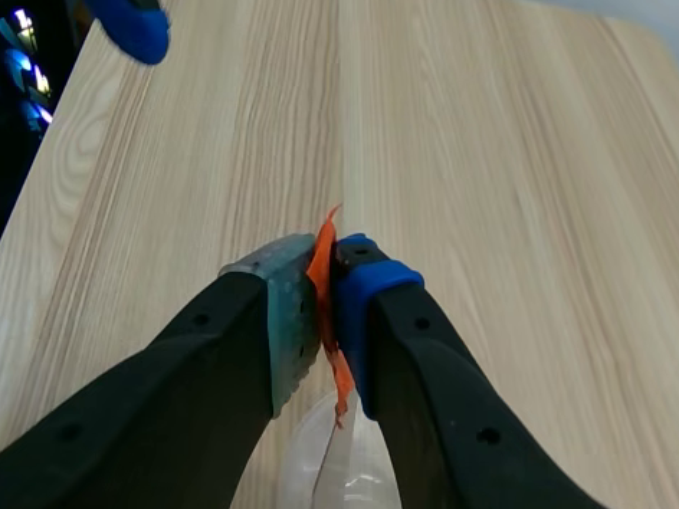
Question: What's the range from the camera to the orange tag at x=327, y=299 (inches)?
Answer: 4.8 in from the camera.

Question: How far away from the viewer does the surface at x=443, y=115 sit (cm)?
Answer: 47.2 cm or so.

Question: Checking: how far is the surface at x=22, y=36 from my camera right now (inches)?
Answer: The camera is 37.7 in from the surface at x=22, y=36.

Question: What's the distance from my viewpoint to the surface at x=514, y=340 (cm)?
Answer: It's 35.7 cm away.

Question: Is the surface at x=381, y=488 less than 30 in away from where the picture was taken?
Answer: Yes

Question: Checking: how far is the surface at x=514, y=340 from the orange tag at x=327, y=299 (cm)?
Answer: Around 26.6 cm, point to point.

